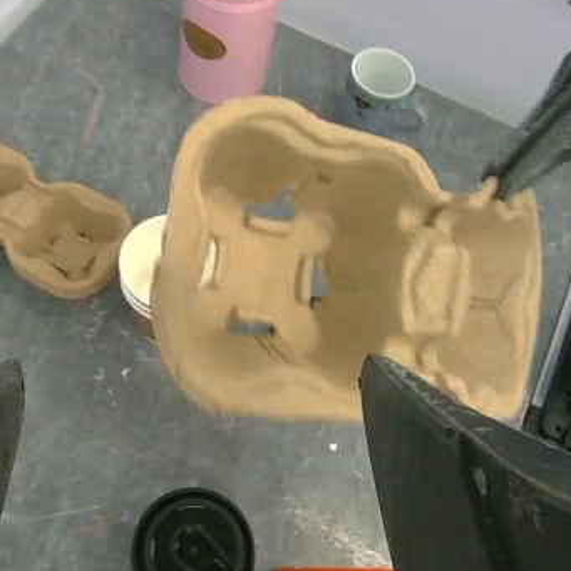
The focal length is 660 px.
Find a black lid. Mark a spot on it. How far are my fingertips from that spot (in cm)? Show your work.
Where the fingertips would meet: pixel (189, 367), depth ~ 14.9 cm
Black lid: pixel (193, 543), depth ~ 45.9 cm
Ahead = object depth - fingertip depth = 45.9 - 14.9 = 31.0 cm
Right of the fingertips ~ -0.1 cm
Down from the fingertips ~ 16.2 cm
Total distance = sqrt(ahead**2 + right**2 + down**2) = sqrt(31.0**2 + (-0.1)**2 + 16.2**2) = 35.0 cm
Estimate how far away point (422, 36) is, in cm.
80.2
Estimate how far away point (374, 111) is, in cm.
70.1
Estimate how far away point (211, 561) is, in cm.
45.3
